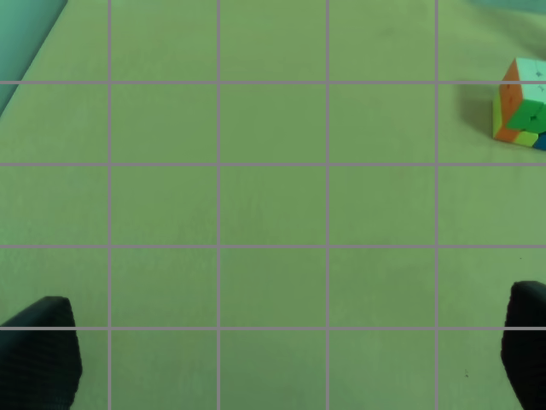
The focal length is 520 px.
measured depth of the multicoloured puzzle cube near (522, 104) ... 44.7 cm.
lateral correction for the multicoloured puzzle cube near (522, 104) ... Right.
